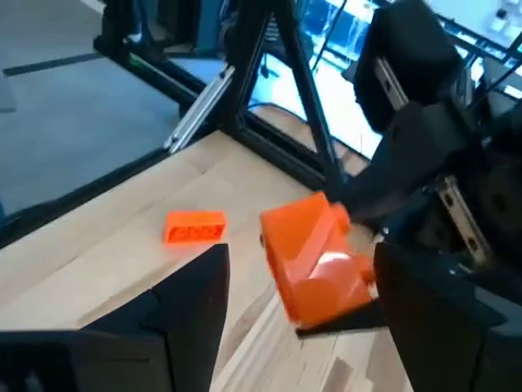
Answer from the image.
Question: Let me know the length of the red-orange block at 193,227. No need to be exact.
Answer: about 7 cm

